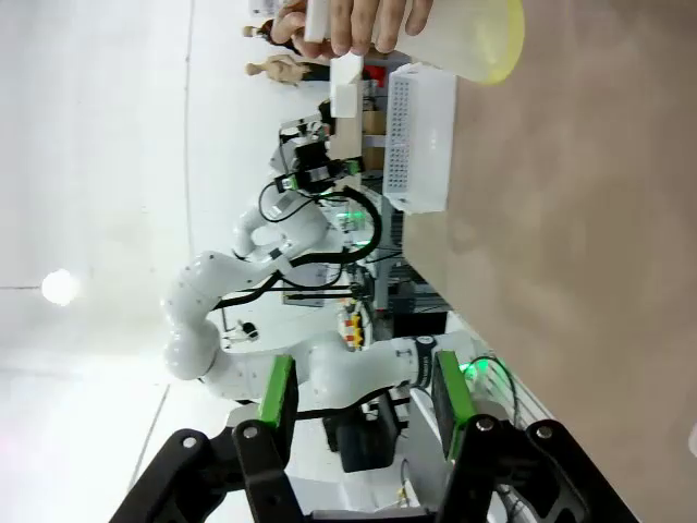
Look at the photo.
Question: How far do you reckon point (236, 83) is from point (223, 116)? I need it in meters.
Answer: 0.36 meters

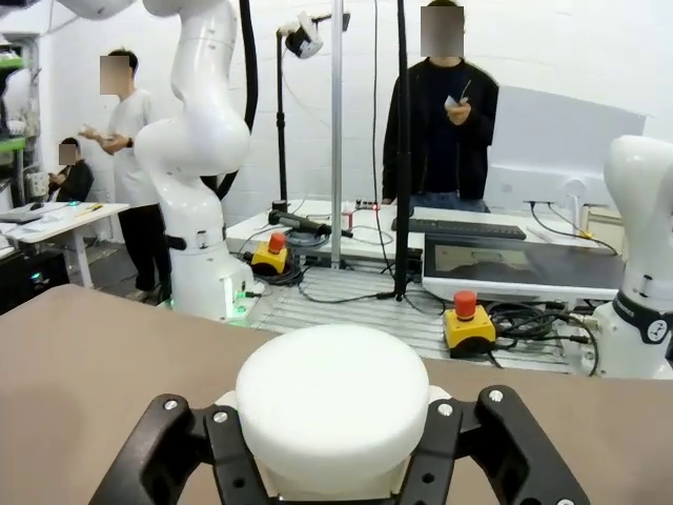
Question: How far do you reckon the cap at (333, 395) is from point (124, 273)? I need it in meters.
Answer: 3.37 meters

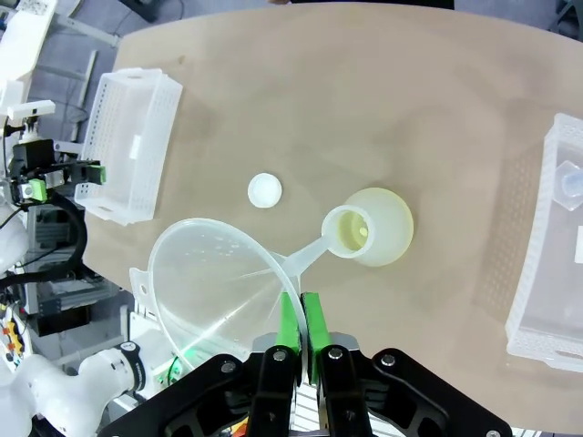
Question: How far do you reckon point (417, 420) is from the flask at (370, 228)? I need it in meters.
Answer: 0.21 meters

